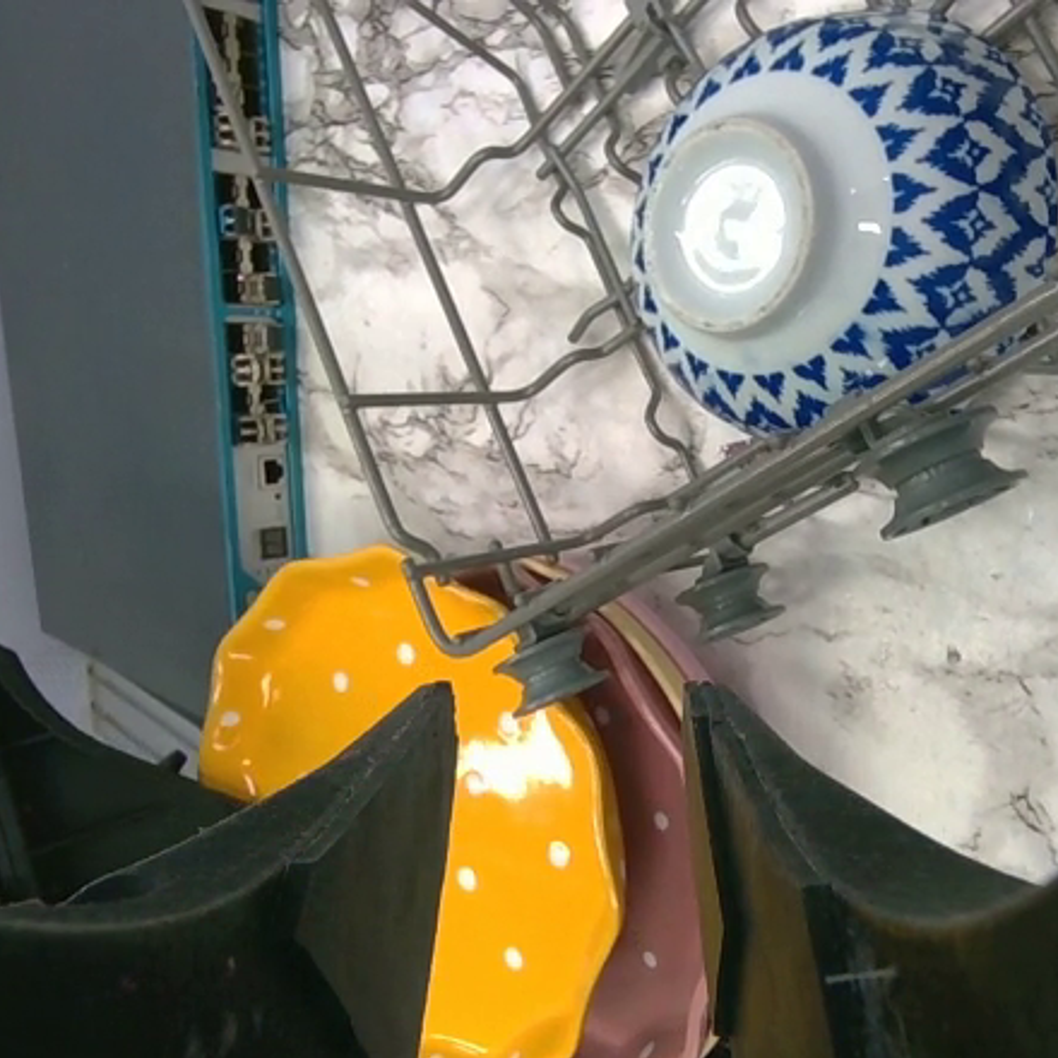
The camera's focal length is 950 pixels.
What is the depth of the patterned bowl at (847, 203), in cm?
22.7
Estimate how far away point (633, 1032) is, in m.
0.326
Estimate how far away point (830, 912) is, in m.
0.063
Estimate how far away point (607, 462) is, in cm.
34.4
